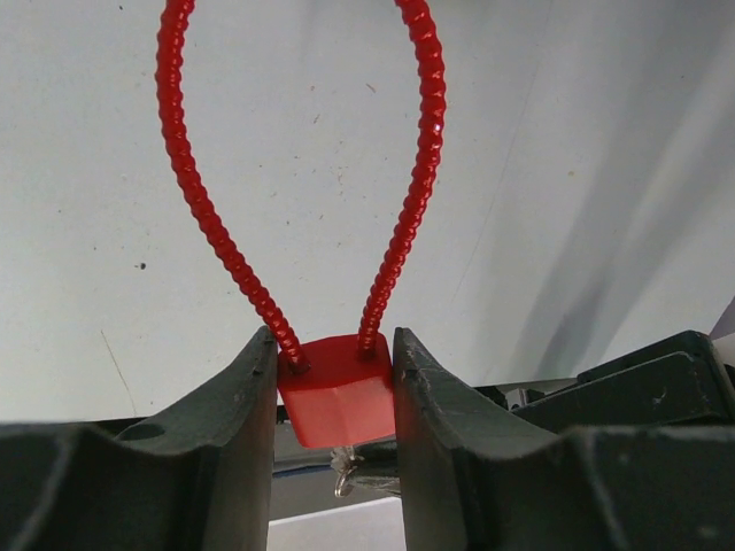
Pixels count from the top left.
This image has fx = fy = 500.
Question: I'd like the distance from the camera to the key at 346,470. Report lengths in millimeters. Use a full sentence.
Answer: The key at 346,470 has a depth from the camera of 179 millimeters.

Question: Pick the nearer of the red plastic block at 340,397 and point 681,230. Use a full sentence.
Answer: Of the red plastic block at 340,397 and point 681,230, the camera is closer to the red plastic block at 340,397.

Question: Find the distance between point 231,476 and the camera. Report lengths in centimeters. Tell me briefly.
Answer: The distance from the camera to point 231,476 is 7.3 centimeters.

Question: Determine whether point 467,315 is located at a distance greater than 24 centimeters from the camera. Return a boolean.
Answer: True

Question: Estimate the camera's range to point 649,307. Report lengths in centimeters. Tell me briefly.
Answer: Point 649,307 lies at roughly 54.2 centimeters from the camera.

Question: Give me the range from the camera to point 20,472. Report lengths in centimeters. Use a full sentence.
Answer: In this image, the depth of point 20,472 is roughly 3.2 centimeters.

